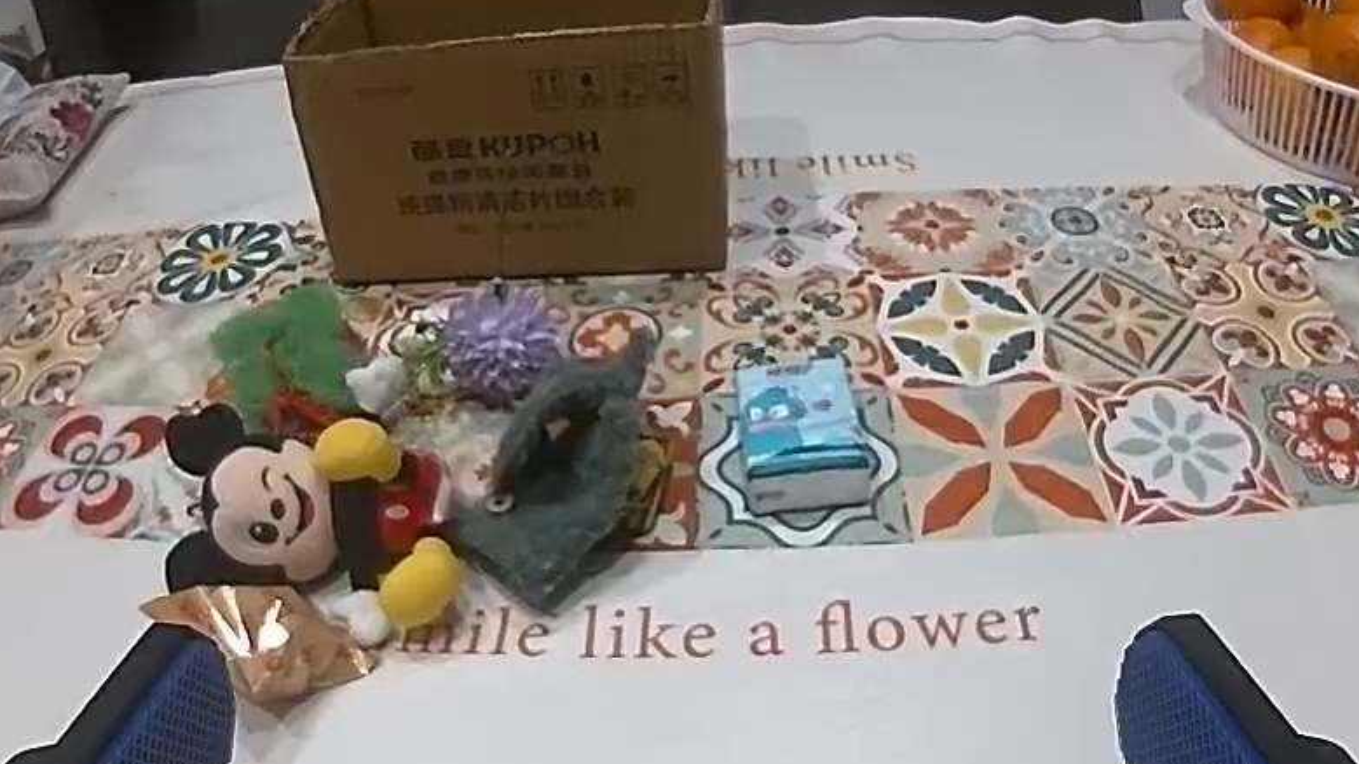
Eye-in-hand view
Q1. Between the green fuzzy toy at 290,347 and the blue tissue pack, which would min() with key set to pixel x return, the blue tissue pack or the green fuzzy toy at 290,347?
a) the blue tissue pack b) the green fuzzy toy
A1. b) the green fuzzy toy

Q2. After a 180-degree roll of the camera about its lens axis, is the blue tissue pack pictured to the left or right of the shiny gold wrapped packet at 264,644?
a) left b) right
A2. a) left

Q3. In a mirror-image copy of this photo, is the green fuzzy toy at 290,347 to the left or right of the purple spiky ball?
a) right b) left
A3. a) right

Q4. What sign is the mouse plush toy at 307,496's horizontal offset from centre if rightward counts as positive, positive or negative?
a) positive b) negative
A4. b) negative

